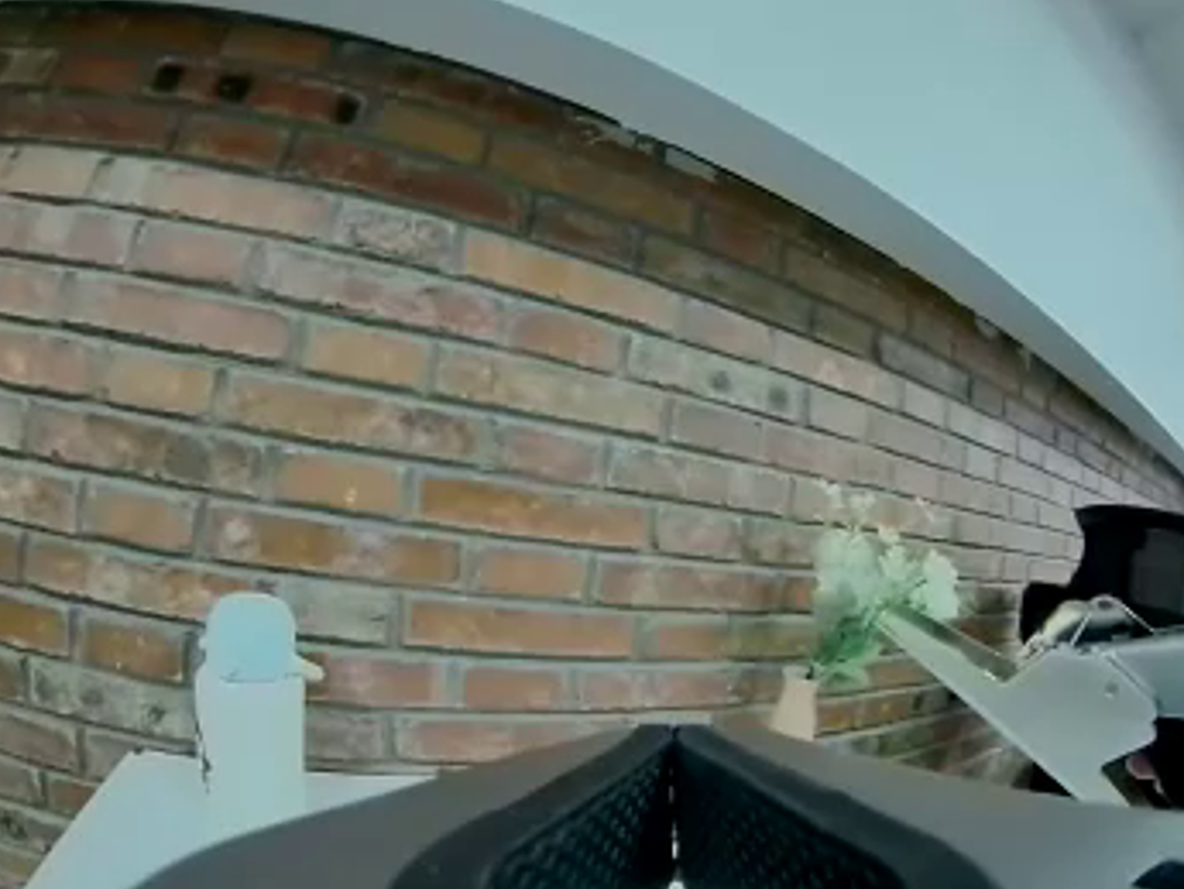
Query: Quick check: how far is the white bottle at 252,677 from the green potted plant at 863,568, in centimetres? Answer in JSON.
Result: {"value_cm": 54.6}
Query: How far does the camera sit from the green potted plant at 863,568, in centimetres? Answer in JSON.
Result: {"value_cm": 51.7}
